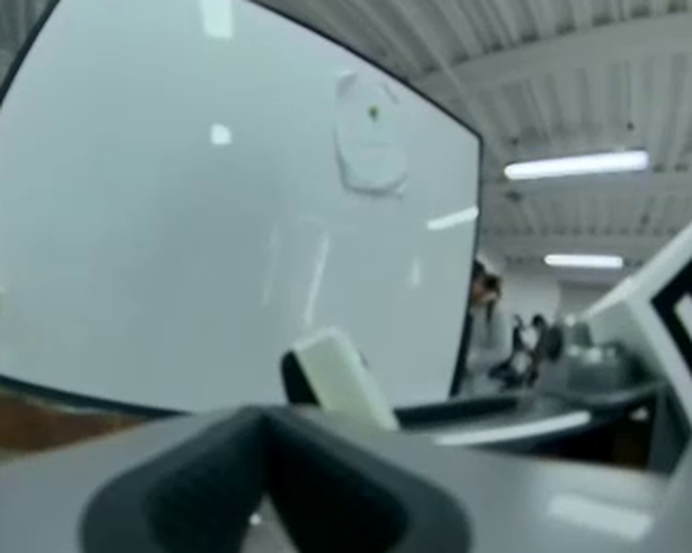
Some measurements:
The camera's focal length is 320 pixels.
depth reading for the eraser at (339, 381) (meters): 0.138
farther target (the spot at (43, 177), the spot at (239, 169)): spot at (239, 169)
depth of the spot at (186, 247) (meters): 0.509
